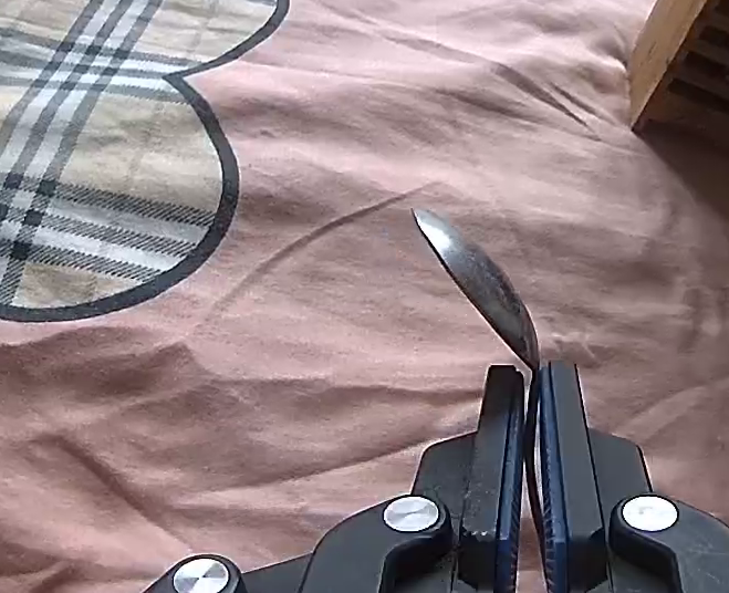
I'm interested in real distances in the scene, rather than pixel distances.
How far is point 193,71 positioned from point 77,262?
0.310 ft

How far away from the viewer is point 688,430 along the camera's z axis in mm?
208

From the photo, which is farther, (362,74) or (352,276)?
(362,74)

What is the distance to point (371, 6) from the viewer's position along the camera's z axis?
0.978ft

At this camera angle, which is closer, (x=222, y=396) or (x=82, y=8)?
(x=222, y=396)

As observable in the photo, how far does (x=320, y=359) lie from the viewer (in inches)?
7.73

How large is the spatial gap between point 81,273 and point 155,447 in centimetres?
5.7

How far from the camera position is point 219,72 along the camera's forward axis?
0.25 metres

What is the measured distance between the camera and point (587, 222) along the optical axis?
0.25 meters

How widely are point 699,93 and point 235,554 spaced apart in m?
0.26

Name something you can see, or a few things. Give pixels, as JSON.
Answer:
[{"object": "spoon", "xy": [485, 281]}]

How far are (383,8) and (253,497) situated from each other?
0.23 meters

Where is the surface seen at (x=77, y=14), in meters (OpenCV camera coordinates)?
(-0.127, -0.111, 0.254)

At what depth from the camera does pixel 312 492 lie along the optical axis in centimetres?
17.5

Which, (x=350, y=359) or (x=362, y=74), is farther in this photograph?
(x=362, y=74)

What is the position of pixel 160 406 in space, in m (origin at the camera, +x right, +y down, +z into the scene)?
(-0.056, 0.030, 0.179)

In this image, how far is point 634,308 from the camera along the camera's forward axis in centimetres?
23.3

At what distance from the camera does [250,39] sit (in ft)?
0.87
